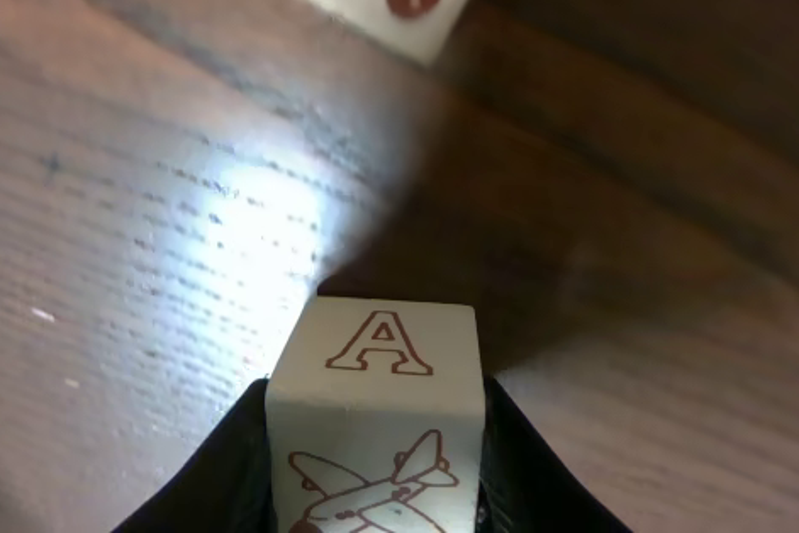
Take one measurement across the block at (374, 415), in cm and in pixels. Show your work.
Actual size ≈ 3.0 cm
Endpoints: (267, 415), (484, 415)
Size in the image = 484 - 267 = 217 px
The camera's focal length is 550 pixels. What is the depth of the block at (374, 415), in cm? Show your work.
Distance = focal length · actual size / size in the image = 550 · 3.0 / 217 = 7.6 cm
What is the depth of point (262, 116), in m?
0.093
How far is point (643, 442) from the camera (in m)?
0.104
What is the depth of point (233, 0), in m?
0.087
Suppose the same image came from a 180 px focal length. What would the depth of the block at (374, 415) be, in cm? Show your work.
Distance = focal length · actual size / size in the image = 180 · 3.0 / 217 = 2.5 cm
